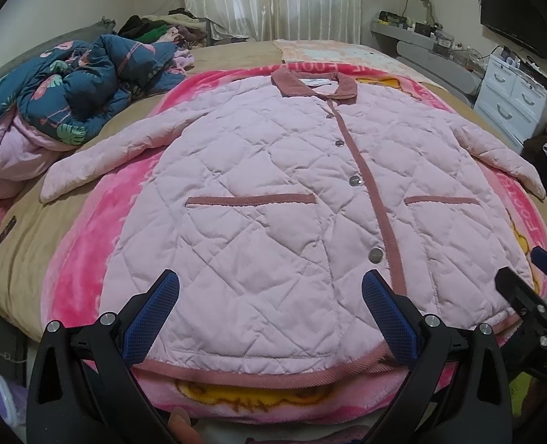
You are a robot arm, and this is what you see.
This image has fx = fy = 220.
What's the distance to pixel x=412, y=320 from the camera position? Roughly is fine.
Roughly 0.07 meters from the viewpoint.
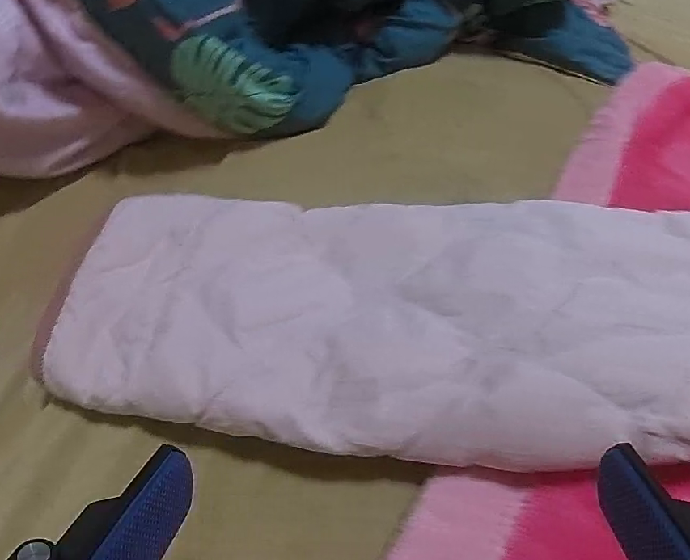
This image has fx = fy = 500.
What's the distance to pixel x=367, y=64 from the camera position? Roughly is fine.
Roughly 0.49 meters from the viewpoint.
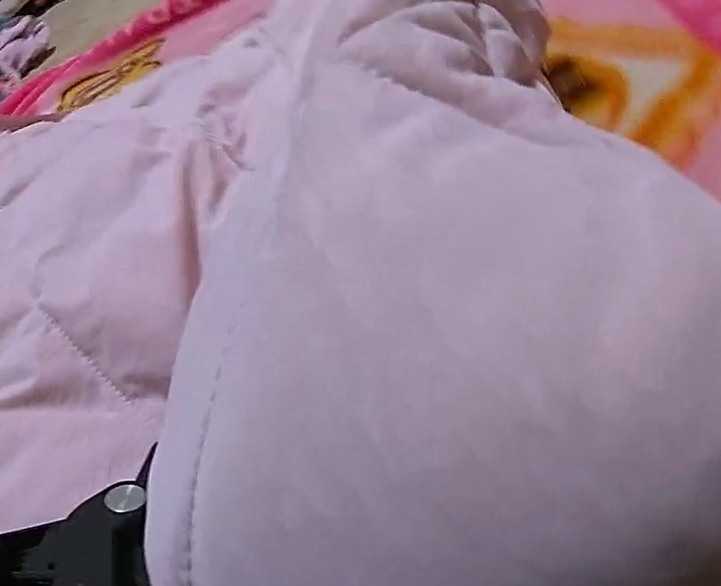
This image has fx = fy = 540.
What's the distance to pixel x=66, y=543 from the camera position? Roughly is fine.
Roughly 0.07 meters from the viewpoint.
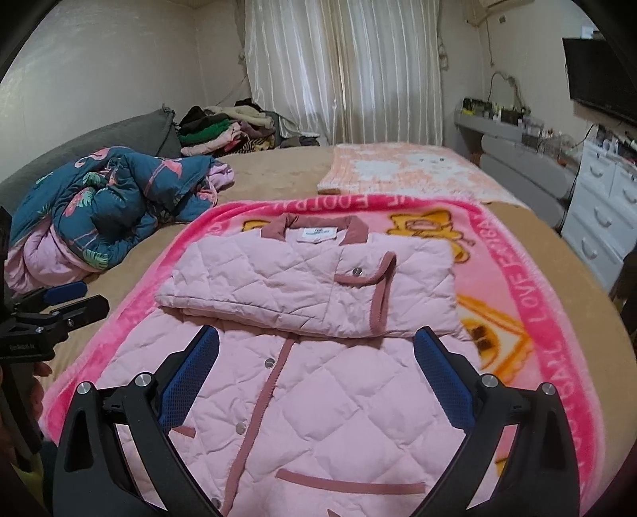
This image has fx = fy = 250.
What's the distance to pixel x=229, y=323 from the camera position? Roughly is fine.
Roughly 0.35 meters from the viewpoint.
